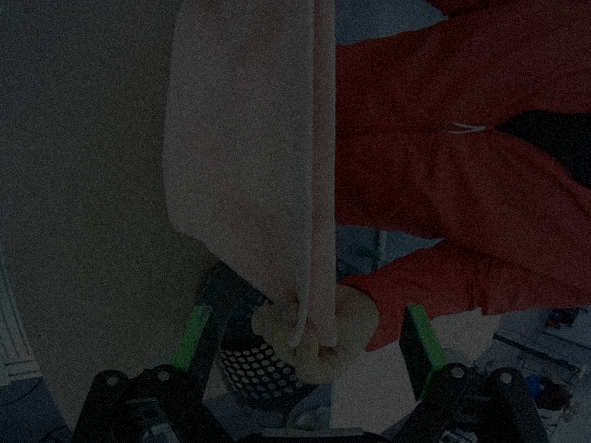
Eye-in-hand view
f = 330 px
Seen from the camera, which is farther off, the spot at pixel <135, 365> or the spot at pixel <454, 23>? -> The spot at pixel <135, 365>
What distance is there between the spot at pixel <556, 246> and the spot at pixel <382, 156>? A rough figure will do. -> ~0.31 meters
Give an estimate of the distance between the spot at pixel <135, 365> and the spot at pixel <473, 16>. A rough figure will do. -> ~0.83 meters
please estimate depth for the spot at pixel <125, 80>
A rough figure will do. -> ~0.46 meters
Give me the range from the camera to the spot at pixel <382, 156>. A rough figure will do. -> ~0.52 meters
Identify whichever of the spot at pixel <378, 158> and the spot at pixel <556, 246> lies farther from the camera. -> The spot at pixel <378, 158>
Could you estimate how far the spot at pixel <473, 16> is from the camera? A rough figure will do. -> ~0.37 meters
